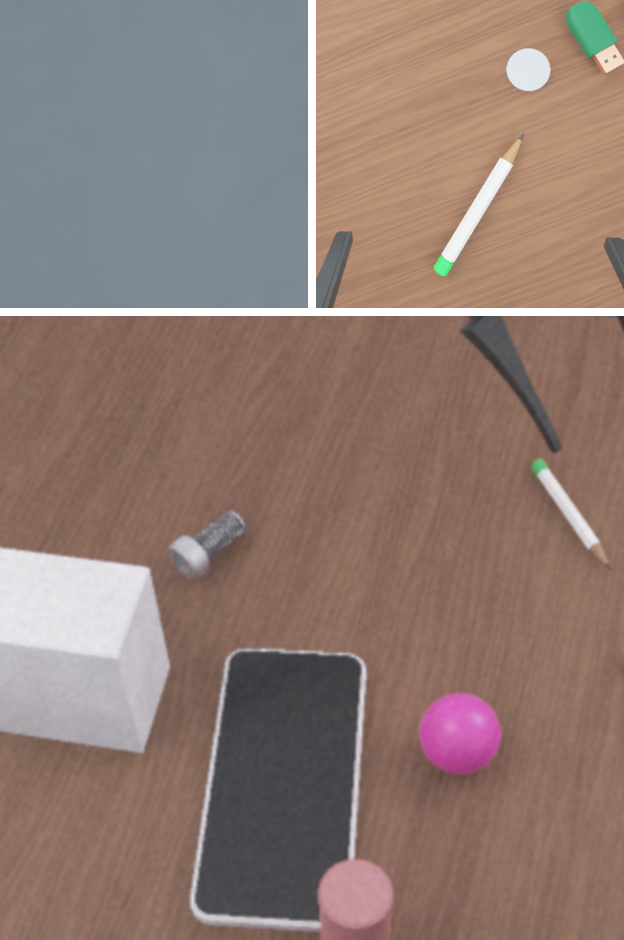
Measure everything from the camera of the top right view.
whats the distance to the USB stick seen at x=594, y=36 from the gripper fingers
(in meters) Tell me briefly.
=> 0.138 m away.
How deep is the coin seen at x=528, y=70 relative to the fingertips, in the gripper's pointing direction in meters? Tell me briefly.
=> About 0.112 m.
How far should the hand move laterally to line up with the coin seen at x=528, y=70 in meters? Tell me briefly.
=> Approximately 0.035 m right.
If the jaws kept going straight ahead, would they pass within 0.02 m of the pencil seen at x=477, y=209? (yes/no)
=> No
